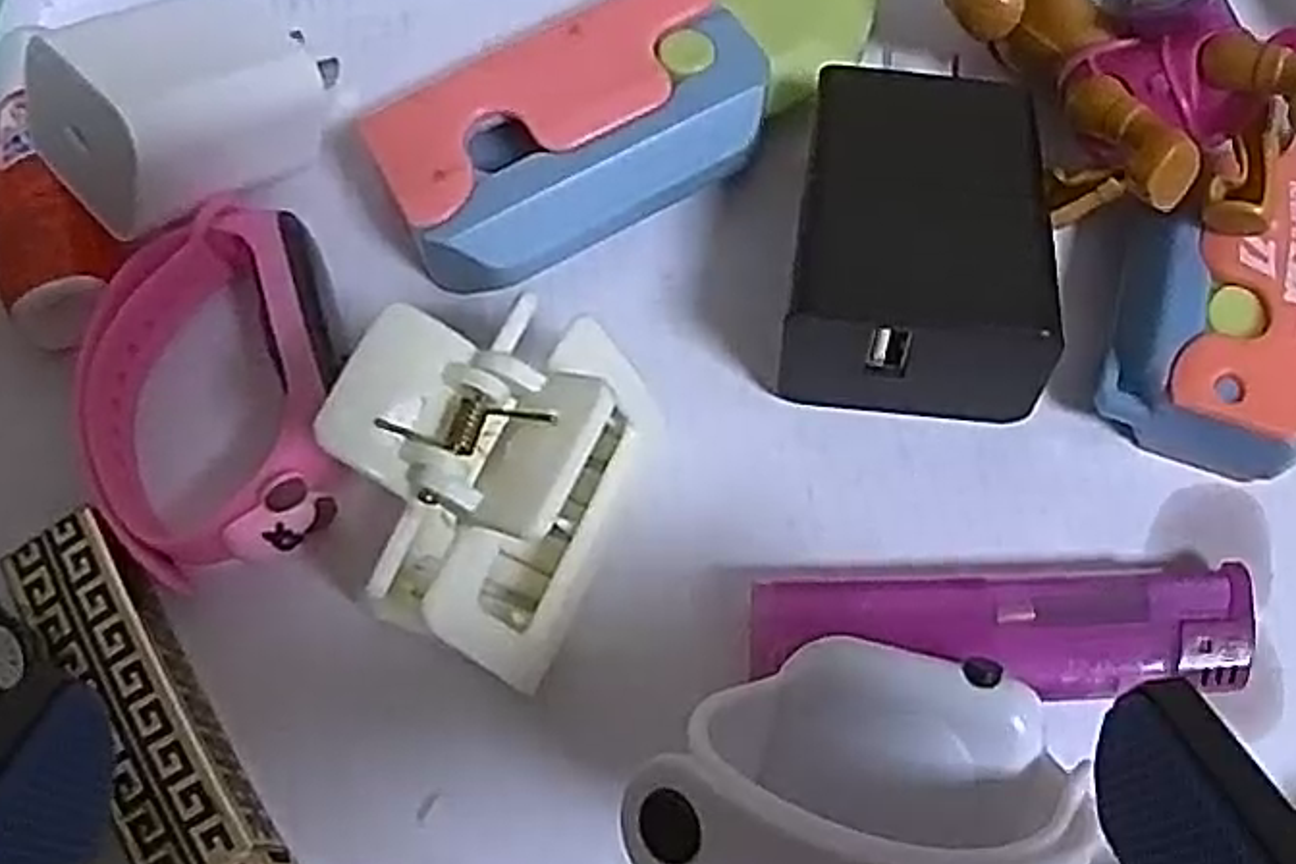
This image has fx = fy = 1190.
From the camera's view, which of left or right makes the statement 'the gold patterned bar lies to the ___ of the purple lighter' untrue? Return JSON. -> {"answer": "right"}
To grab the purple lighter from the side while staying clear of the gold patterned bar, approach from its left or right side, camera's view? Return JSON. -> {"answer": "right"}
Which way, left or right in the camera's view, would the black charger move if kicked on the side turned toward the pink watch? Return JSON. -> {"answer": "right"}
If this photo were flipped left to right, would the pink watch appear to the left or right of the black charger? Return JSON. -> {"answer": "right"}
